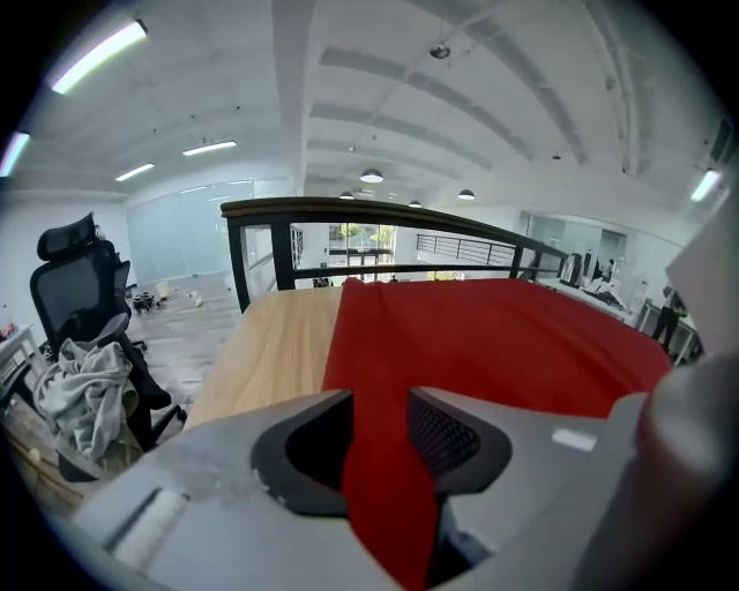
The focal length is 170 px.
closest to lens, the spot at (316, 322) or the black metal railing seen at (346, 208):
The spot at (316, 322).
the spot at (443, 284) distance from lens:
23.6 inches.
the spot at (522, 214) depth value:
169.8 inches.
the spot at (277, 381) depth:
7.2 inches.
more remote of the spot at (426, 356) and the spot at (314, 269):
The spot at (314, 269).
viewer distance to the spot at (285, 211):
18.0 inches.
